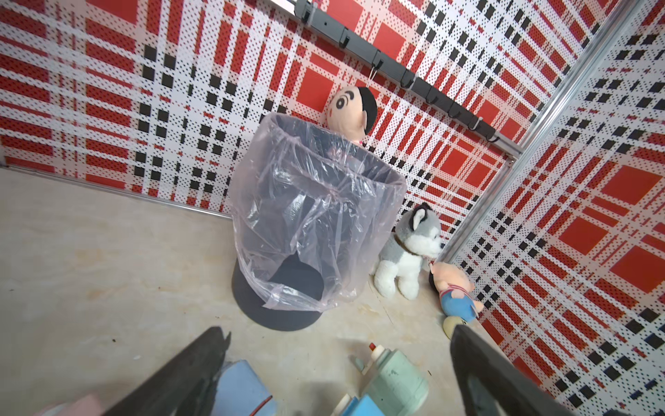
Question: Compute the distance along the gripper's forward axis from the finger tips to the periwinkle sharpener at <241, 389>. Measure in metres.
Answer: ~0.066 m

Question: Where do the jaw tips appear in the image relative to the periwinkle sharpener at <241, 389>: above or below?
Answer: above

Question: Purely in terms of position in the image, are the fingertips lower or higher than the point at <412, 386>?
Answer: higher

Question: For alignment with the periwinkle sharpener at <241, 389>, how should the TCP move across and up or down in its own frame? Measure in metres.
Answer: left by 0.093 m; down by 0.165 m

